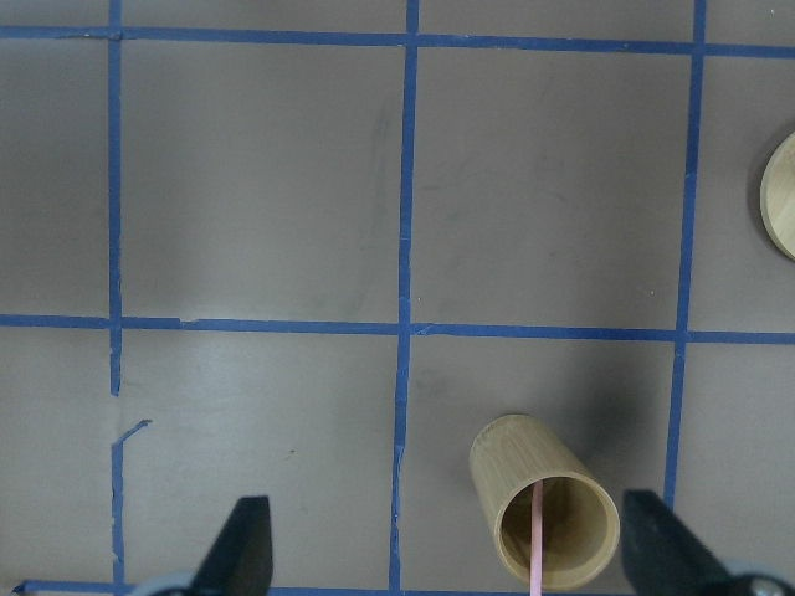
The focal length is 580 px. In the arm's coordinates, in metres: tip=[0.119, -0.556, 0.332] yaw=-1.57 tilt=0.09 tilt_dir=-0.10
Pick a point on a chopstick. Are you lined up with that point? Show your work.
Chopstick: pixel (537, 546)
Where the gripper would land: (412, 357)
Offset right in the picture ≈ 0.080 m
Offset up in the picture ≈ -0.120 m
Picture right, in the arm's axes = (cos(yaw), sin(yaw)) = (cos(-1.57), sin(-1.57)) = (0.001, -1.000)
Picture up, in the arm's axes = (-sin(yaw), cos(yaw)) = (1.000, 0.001)
Move = offset right * picture right + offset up * picture up = 0.080 * (0.001, -1.000) + (-0.120) * (1.000, 0.001) = (-0.120, -0.080) m
Goal = tip + move = (0.119, -0.556) + (-0.120, -0.080) = (-0.001, -0.636) m
Distance to move = sqrt((-0.120)^2 + (-0.080)^2) = 0.144 m
Lined up (within 0.02 m)? 0.144 >= 0.02, so no
